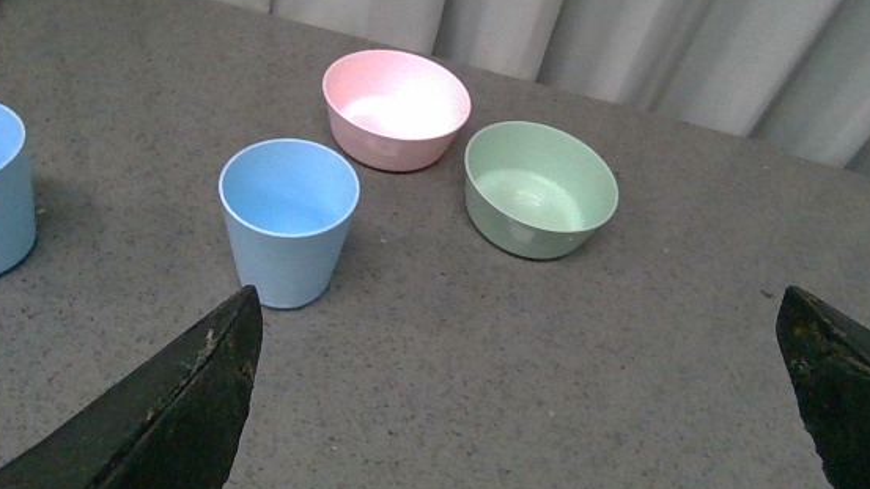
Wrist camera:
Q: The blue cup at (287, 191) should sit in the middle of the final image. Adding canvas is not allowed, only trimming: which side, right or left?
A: right
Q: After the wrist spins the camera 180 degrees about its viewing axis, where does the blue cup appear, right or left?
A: right
